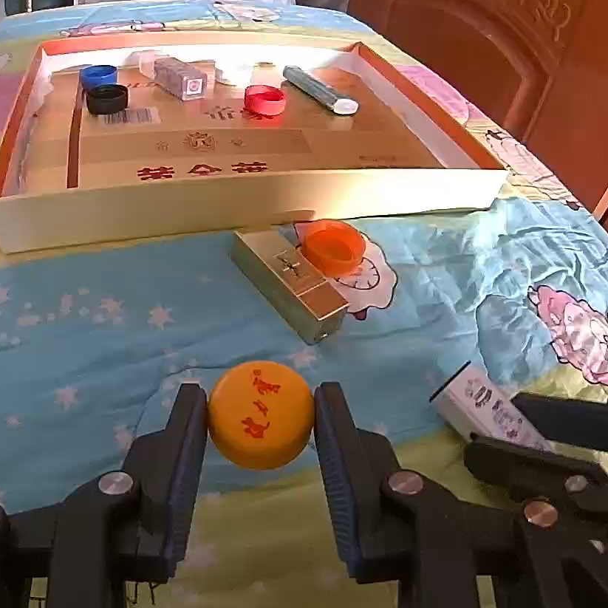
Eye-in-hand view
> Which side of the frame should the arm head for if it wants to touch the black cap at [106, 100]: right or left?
left
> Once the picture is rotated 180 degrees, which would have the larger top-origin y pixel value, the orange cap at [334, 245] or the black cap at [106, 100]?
the black cap
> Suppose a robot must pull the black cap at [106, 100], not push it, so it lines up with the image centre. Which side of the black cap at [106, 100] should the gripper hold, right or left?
right
